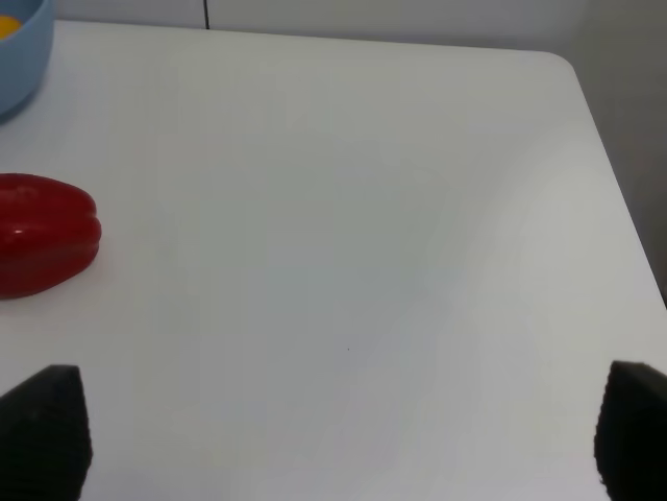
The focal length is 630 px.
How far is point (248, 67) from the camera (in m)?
0.646
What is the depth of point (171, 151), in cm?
55.6
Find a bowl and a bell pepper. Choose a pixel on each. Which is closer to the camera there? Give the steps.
Bowl: pixel (26, 47), depth ≈ 50.8 cm
Bell pepper: pixel (49, 224), depth ≈ 42.6 cm
Comparison: 42.6 < 50.8
Closer to the camera: bell pepper
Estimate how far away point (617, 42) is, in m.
0.708
